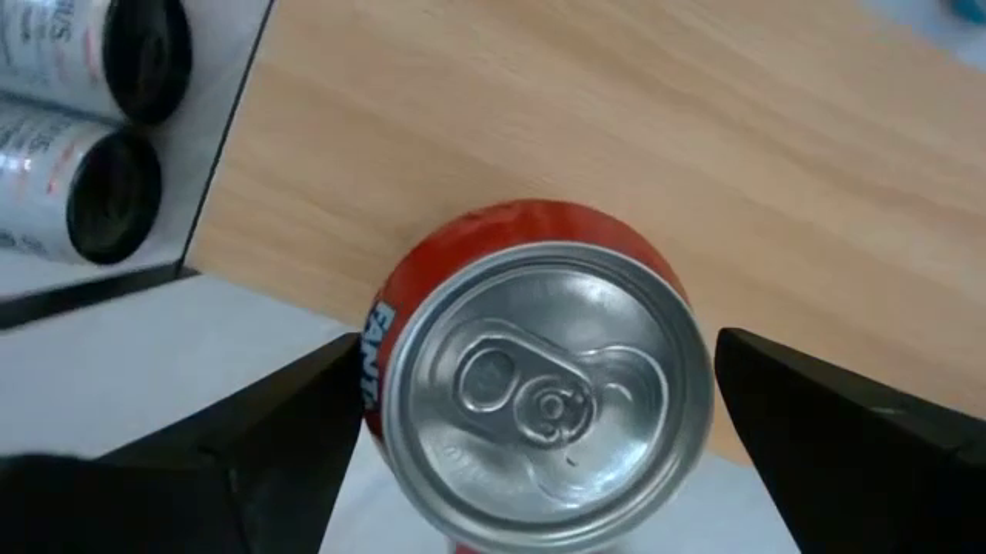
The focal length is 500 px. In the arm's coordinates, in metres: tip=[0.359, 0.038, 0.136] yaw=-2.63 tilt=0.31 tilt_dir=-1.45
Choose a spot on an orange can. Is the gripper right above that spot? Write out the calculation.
Orange can: at (538, 383)
Going straight down, the gripper lands at: (541, 362)
Gap right in the picture ~ -0.005 m
Gap up in the picture ~ 0.002 m
Picture right, in the arm's axes = (cos(yaw), sin(yaw)) = (cos(-2.63), sin(-2.63)) = (-0.872, -0.490)
Picture up, in the arm's axes = (-sin(yaw), cos(yaw)) = (0.490, -0.872)
Move = gap right * picture right + gap up * picture up = -0.005 * (-0.872, -0.490) + 0.002 * (0.490, -0.872) = (0.005, 0.001) m
New position = tip + move = (0.359, 0.038) + (0.005, 0.001) = (0.364, 0.039) m
Distance to move = sqrt(0.005**2 + 0.001**2) = 0.005 m
Lined up (within 0.02 m)? 0.005 < 0.02, so yes
